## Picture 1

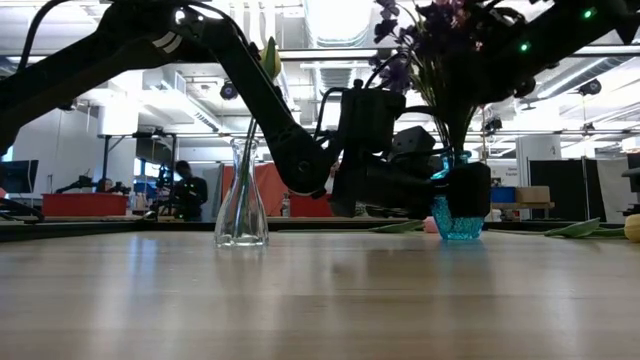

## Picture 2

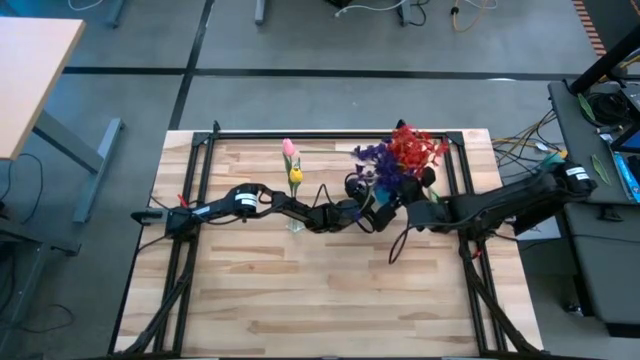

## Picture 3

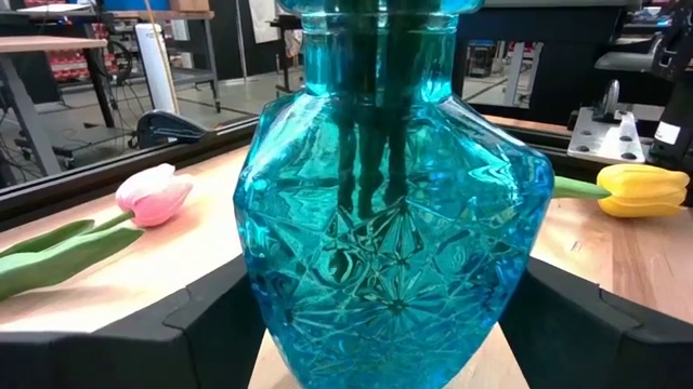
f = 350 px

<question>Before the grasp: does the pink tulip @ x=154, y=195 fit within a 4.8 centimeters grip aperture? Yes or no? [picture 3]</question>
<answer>Yes</answer>
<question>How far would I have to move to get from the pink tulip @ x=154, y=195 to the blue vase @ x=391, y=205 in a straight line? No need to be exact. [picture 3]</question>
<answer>19 centimeters</answer>
